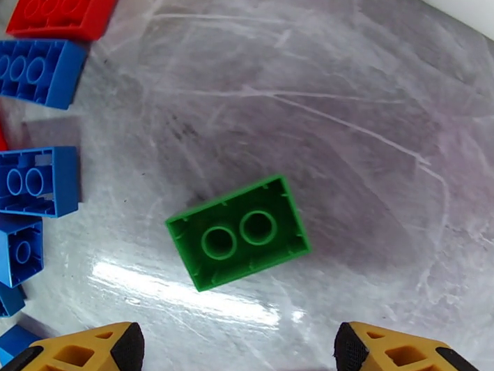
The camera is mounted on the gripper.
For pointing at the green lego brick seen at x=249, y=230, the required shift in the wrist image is up.
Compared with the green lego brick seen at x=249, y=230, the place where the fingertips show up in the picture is lower.
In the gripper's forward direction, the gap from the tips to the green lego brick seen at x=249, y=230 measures 1.4 inches.
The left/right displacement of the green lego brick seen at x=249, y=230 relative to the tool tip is 0.1 inches to the right.
